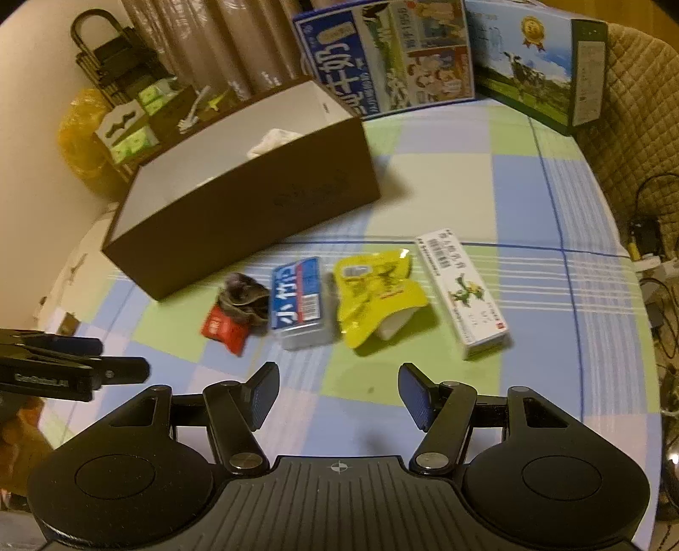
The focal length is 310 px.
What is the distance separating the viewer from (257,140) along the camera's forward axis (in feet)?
1.642

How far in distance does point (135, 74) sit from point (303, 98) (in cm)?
177.7

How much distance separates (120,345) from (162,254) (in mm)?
156

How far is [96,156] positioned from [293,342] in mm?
1654

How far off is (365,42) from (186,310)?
481 mm

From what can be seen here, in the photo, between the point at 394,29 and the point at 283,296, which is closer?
the point at 283,296

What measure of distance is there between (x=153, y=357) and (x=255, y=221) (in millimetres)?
210

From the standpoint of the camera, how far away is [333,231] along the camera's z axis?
14.64 inches

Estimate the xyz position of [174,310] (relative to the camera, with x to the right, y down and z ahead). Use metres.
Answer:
(-0.216, 0.023, 0.376)

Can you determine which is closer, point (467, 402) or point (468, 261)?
point (467, 402)

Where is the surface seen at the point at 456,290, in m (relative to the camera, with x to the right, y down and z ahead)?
(0.098, -0.002, 0.254)

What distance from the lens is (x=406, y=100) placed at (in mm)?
479

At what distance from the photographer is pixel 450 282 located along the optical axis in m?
0.260

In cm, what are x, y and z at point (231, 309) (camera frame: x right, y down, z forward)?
(-10.2, 1.6, 28.9)

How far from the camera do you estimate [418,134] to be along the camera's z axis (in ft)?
1.472

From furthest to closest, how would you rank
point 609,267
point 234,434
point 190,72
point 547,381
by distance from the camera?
1. point 190,72
2. point 609,267
3. point 547,381
4. point 234,434

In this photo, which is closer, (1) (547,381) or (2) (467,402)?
(2) (467,402)

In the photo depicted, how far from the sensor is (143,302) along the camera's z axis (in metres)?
0.406

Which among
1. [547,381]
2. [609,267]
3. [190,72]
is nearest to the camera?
[547,381]

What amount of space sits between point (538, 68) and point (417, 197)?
0.312 metres

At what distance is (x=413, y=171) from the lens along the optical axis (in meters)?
0.398

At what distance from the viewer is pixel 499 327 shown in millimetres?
223

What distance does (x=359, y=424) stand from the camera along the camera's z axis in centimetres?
23.7
